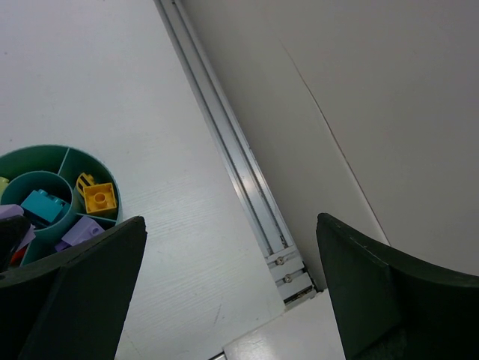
The lateral shift required before the jaws line up with the purple brick at column 87, row 228 is 0.151 metres to the left.
The gripper's remaining advance to be level with the purple brick at column 87, row 228 is 0.075 metres.
